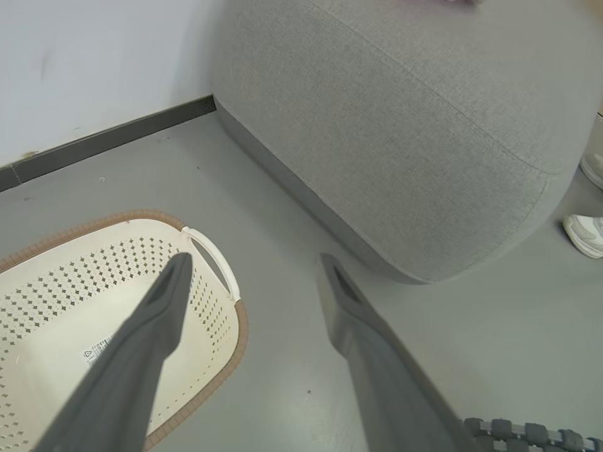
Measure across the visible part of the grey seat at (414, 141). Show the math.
Actual span ≈ 52.5 cm
Opposite edges: (238, 141), (586, 141)
Span in pixels = 586 - 238 = 348 px
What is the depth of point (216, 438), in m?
0.41
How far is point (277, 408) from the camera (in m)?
0.44
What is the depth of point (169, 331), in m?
0.08
